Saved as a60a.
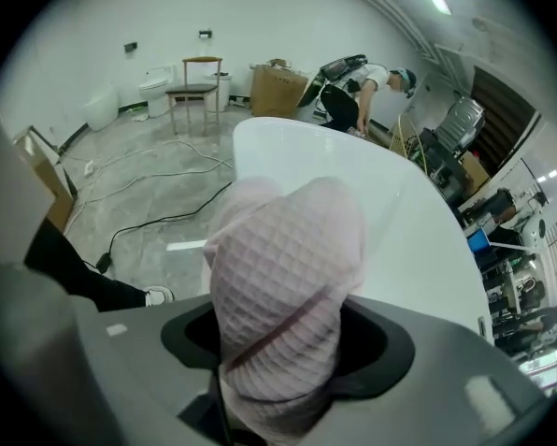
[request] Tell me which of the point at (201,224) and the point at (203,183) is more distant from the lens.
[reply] The point at (203,183)
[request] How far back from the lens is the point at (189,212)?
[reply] 70.5cm
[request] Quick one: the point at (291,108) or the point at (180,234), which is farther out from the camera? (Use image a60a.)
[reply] The point at (291,108)
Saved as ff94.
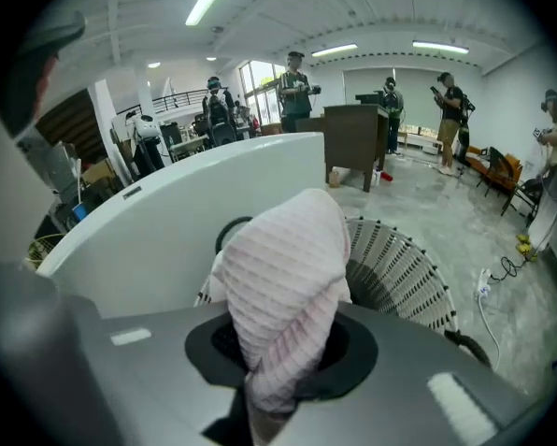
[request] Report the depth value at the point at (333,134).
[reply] 107.3cm
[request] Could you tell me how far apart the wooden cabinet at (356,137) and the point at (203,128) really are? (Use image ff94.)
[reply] 335.5cm
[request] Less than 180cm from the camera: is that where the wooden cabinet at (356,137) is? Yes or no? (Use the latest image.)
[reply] Yes
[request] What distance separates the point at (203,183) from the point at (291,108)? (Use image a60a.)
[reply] 158.6cm
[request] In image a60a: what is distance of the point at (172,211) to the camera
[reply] 68.4cm
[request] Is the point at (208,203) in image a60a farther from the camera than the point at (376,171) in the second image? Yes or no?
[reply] No
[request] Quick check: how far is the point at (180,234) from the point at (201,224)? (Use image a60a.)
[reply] 11.5cm
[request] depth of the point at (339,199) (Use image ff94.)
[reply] 114.3cm
